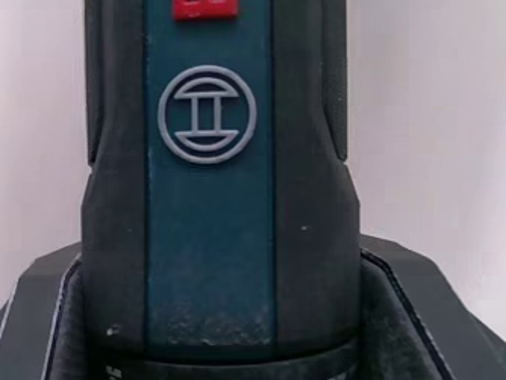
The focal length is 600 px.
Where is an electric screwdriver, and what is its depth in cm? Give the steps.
Location: (221, 205)
Edge pixels: (82, 215), (358, 215)
Apparent size = 358 - 82 = 276 px
Actual size: about 3.5 cm
Depth = focal length * actual size / apparent size = 600 * 3.5 / 276 = 7.6 cm
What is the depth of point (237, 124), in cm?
7.0
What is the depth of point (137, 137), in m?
0.071
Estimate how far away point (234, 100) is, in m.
0.069
